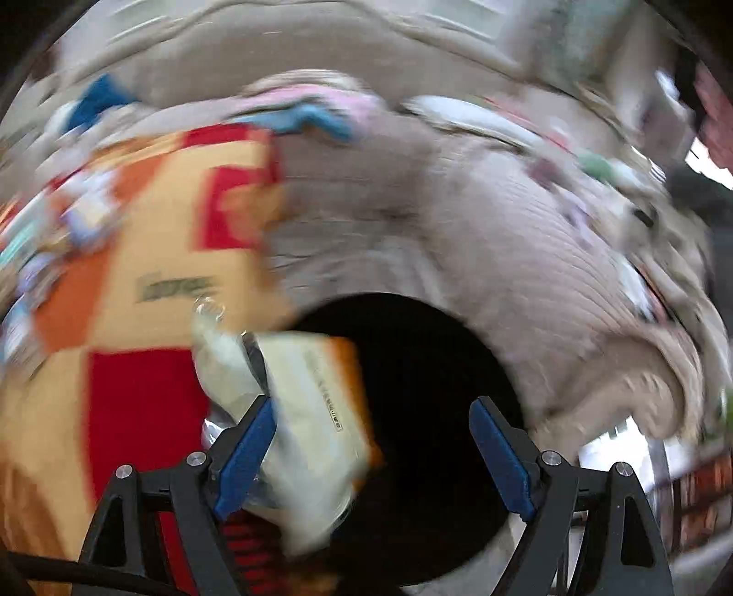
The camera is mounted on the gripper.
Question: Using depth, how far is the spot at (578, 321) from the spot at (263, 118)? Measure in centimeters.
Answer: 100.8 centimeters

Question: depth from camera for the spot at (263, 118)
Measure in centimeters.
Answer: 66.7 centimeters

Question: Let me know the depth of the spot at (442, 214). Measure in centimeters.
Answer: 89.3 centimeters

Question: How far away does the spot at (578, 321) sit from the point where this was shot? Measure in centimeters.
Answer: 44.2 centimeters

Question: Please tell me the depth of the spot at (477, 206) as seen from the camera. Measure in centimeters.
Answer: 72.9 centimeters

Question: Measure the spot at (442, 214) to the spot at (359, 85), straight line. Measure in centimeters.
Answer: 62.2 centimeters

Question: How far does the spot at (359, 85) lie from the point of view of this shot? Measure in centimeters.
Answer: 79.7 centimeters

